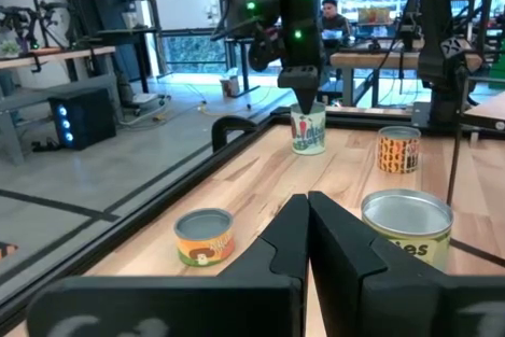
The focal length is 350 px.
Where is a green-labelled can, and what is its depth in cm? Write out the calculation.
Pixel: (405, 213)
Edges: (366, 196), (449, 239)
Span in the image = √((449 - 366)² + (239 - 196)²) = 93 px
Real span ≈ 6.9 cm
Depth = focal length × real span / span in the image = 350 × 6.9 / 93 = 26.0 cm
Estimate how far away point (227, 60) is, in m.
4.67
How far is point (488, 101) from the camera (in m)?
0.36
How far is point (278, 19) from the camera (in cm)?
51.3
